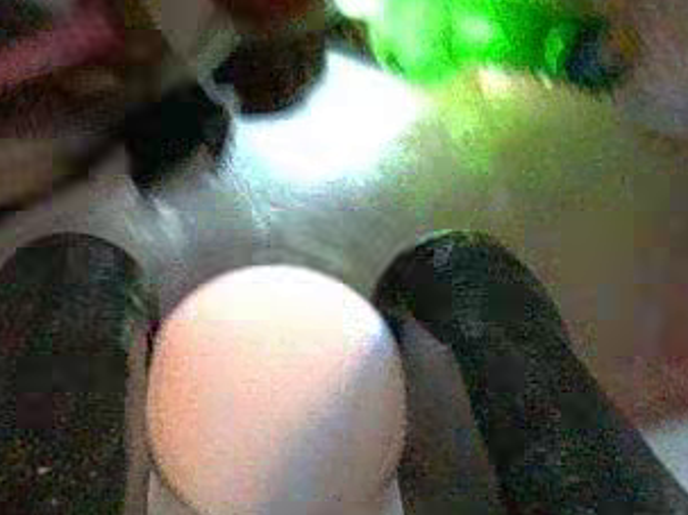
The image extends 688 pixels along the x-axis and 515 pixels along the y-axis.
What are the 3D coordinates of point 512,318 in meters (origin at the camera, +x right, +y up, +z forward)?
(0.014, -0.005, 0.082)

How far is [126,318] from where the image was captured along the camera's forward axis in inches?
3.20

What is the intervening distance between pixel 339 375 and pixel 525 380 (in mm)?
21

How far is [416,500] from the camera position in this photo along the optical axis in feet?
0.292

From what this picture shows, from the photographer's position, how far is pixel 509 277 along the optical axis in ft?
0.292

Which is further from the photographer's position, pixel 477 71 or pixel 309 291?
pixel 477 71

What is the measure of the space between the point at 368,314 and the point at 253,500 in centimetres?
2.1

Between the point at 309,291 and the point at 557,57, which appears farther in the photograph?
the point at 557,57

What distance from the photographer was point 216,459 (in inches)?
3.40

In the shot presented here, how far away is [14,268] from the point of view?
88 mm

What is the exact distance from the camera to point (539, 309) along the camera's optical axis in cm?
8.5

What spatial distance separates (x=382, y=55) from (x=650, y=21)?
0.434 ft

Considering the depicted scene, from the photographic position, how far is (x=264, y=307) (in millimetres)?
89

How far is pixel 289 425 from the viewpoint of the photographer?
88 millimetres

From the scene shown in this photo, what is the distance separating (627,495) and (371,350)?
30 mm

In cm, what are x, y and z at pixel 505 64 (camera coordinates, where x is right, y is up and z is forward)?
(7.8, 9.6, 47.1)

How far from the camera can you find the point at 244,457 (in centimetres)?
8.7

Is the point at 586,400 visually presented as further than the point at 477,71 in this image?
No

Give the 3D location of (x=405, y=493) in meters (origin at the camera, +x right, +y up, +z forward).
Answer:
(0.006, -0.023, 0.092)
